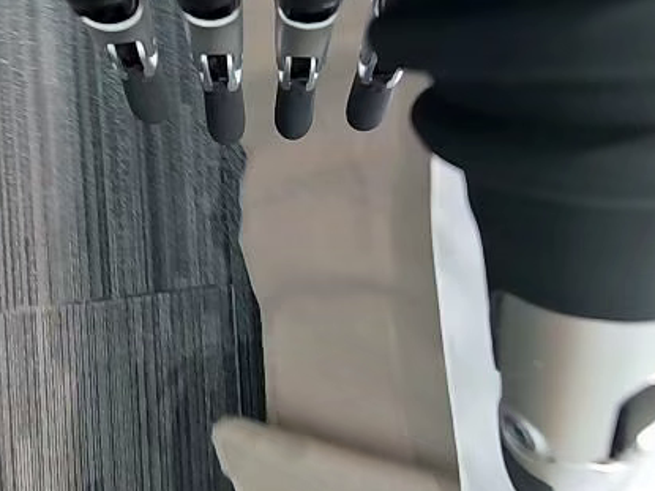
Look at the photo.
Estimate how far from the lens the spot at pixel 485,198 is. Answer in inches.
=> Approximately 2.6 inches.
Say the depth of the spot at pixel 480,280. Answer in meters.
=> Approximately 0.249 meters.
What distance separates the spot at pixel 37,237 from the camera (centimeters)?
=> Approximately 52.0 centimeters.
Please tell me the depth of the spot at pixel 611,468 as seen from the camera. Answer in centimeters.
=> Approximately 7.8 centimeters.
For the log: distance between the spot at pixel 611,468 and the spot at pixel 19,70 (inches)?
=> Approximately 24.5 inches.
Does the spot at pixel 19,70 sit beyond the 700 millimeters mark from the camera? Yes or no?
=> No.
